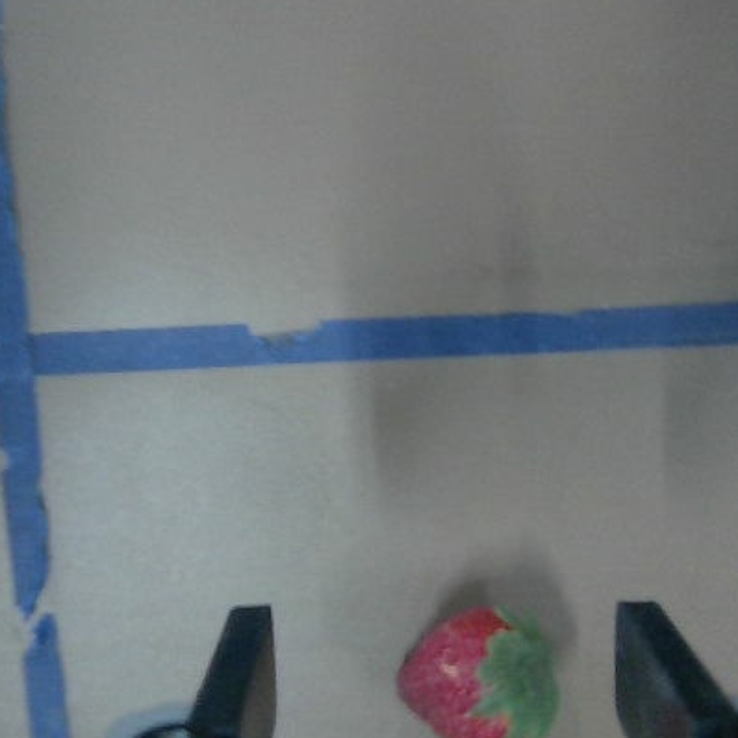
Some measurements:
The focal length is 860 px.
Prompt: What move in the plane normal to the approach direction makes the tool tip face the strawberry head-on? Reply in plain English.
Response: Lining up the fingers on the strawberry means moving them 0.009 meters to the right and 0.017 meters down.

